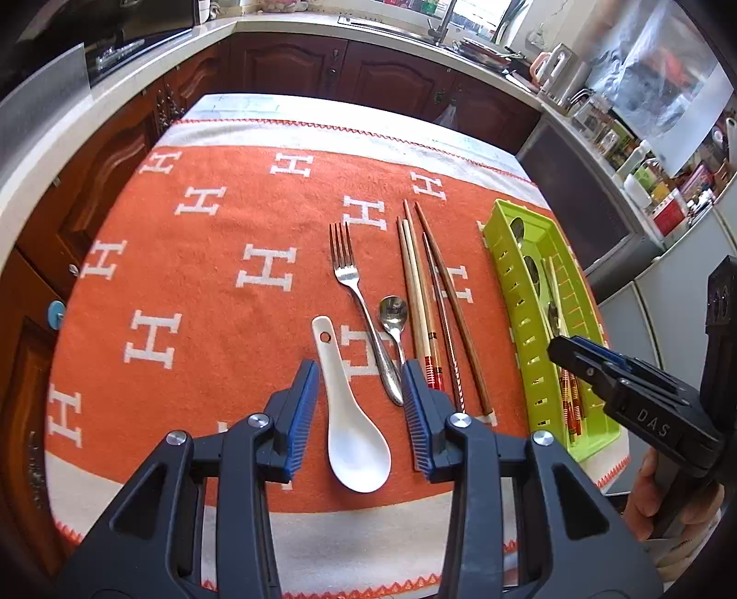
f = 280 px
**Question:** Find which of the point at (409, 338) and the point at (169, 337) lies farther from the camera. Use a full sentence.
**Answer:** Of the point at (409, 338) and the point at (169, 337), the one farther from the camera is the point at (409, 338).

**Question:** the point at (446, 470) vs the point at (542, 201), which is further away
Use a full sentence.
**Answer:** Comparing the point at (446, 470) with the point at (542, 201), the object at greater depth is the point at (542, 201).

**Question:** Say which is more distant from the camera: the point at (308, 102) or the point at (308, 330). Use a full sentence.
**Answer:** In this photo, of the point at (308, 102) and the point at (308, 330), the more distant one is the point at (308, 102).

**Question:** Range to the point at (214, 395)? Use a full sentence.
**Answer:** From the viewpoint of this photo, the point at (214, 395) is 6.7 inches away.

